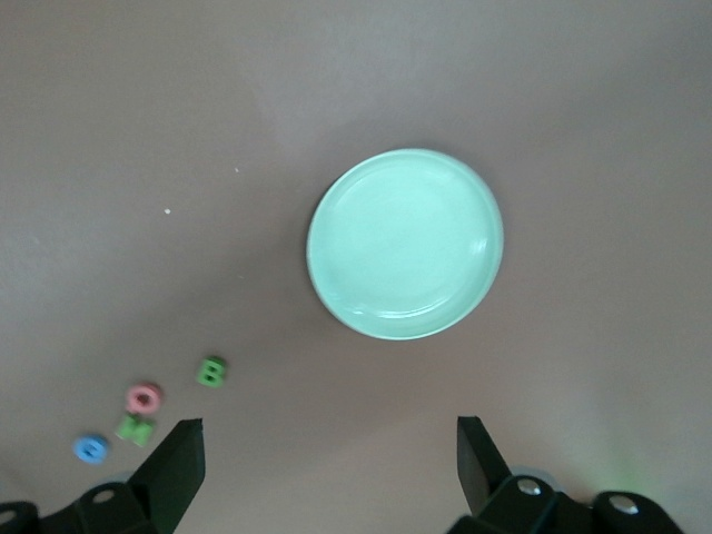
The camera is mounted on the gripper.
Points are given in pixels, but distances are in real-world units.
* **the point at (384, 55) to the point at (399, 451) dist:** 451 millimeters
* **distance camera to the point at (676, 205):** 473 millimeters
* **depth at the point at (184, 132):** 409 millimeters
* **est. distance the point at (644, 421) to the point at (184, 132):** 649 millimeters
* **range to the point at (399, 451):** 537 millimeters
* **excess range of the point at (376, 417) relative to the point at (384, 55):** 115 millimeters
